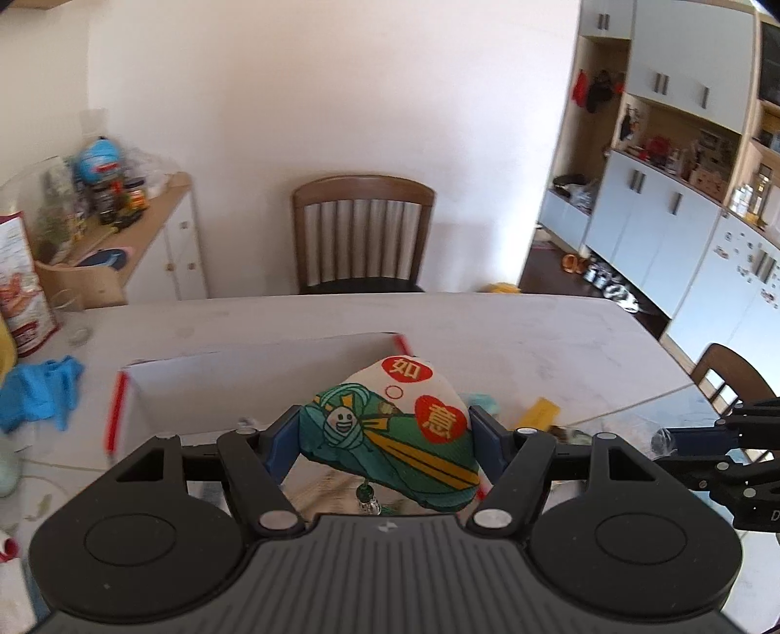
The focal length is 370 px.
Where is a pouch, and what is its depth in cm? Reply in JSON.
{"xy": [390, 429], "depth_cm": 12.6}
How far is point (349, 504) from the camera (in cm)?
26.6
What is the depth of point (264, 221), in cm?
111.9
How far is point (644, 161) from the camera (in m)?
1.799
